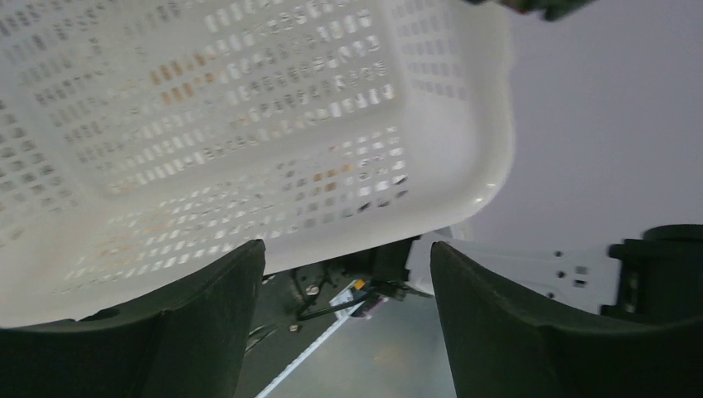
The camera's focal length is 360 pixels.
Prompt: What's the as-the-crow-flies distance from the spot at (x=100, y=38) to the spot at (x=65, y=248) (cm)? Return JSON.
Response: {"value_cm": 18.8}

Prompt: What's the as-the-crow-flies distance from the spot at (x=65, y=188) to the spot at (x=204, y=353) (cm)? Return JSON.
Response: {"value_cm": 29.4}

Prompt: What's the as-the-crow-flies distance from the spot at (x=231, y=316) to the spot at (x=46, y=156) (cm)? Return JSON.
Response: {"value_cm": 28.9}

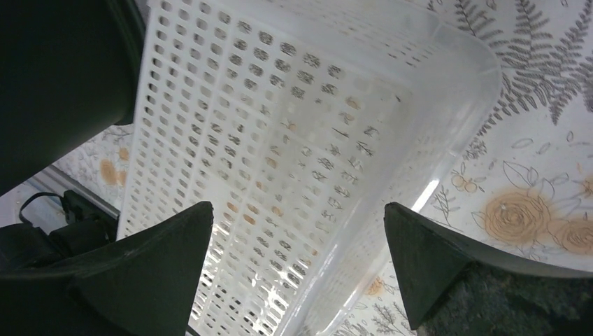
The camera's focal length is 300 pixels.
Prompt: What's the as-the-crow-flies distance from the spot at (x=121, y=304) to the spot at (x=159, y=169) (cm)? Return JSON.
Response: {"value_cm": 18.3}

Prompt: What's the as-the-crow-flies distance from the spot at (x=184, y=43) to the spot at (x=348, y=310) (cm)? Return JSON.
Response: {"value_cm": 29.0}

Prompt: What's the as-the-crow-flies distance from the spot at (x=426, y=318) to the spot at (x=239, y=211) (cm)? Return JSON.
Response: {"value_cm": 14.4}

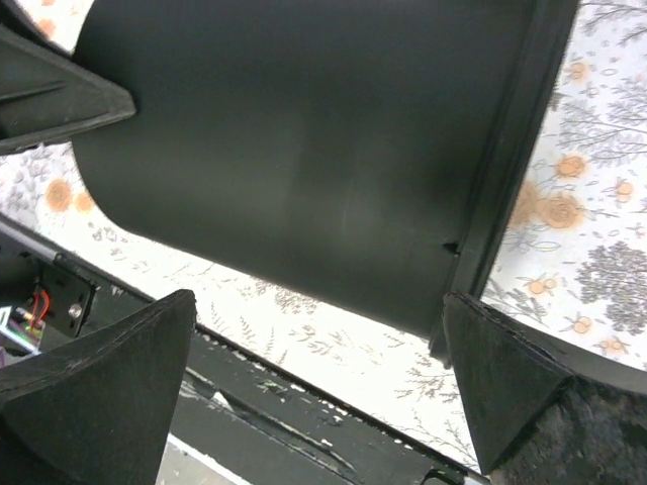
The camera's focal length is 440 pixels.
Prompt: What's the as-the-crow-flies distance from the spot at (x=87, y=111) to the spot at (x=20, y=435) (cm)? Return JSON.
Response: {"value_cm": 21.4}

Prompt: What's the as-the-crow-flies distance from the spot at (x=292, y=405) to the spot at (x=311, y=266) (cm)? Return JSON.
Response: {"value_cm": 25.6}

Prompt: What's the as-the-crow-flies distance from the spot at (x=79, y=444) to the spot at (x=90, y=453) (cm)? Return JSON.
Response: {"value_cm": 0.5}

